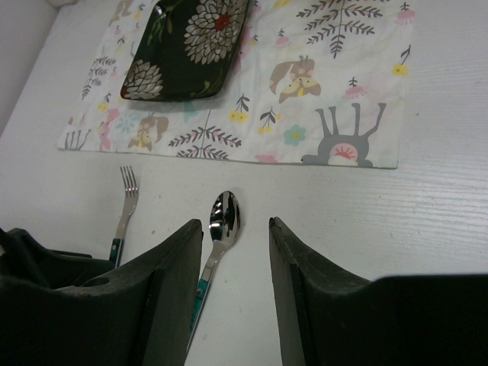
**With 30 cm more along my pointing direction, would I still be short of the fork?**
no

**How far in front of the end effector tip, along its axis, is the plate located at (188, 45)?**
Looks like 37.9 cm.

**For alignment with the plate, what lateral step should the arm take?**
My estimate is 8.0 cm to the left.

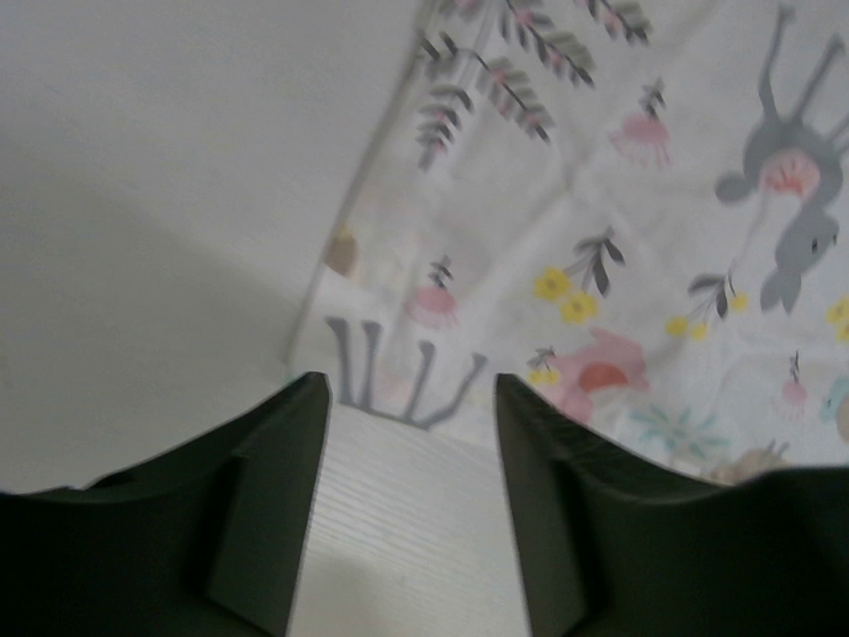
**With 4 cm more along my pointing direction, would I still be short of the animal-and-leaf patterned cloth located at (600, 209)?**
yes

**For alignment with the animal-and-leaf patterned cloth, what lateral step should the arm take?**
My estimate is 8.0 cm to the right.

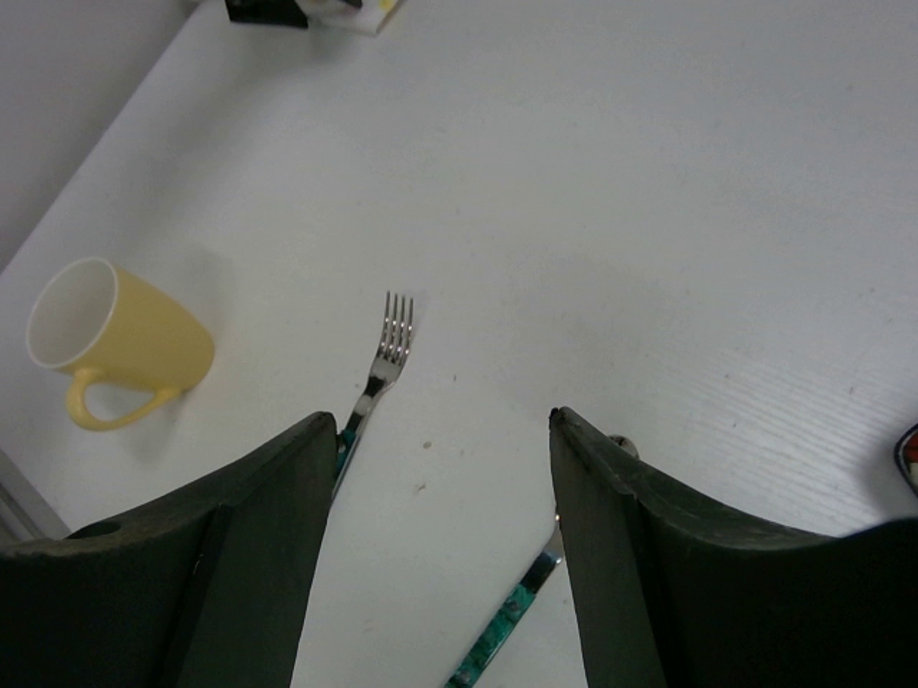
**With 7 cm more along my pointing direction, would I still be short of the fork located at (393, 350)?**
yes

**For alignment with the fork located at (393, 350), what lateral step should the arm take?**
My estimate is 4.1 cm to the left.

